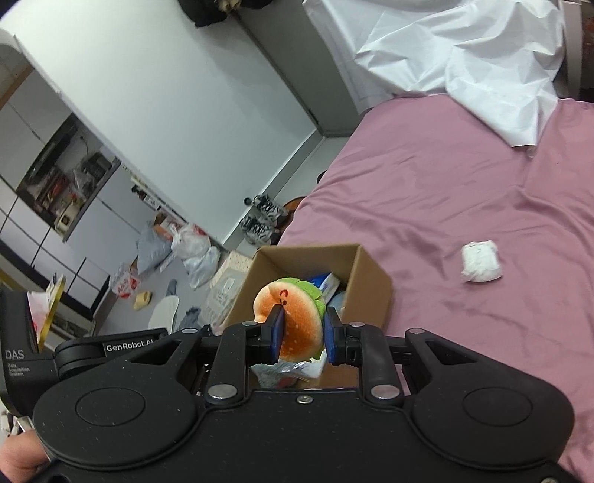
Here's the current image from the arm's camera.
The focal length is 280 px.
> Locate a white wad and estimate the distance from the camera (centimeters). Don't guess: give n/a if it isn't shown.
column 480, row 262, 23 cm
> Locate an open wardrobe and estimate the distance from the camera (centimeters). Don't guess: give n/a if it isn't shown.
n/a
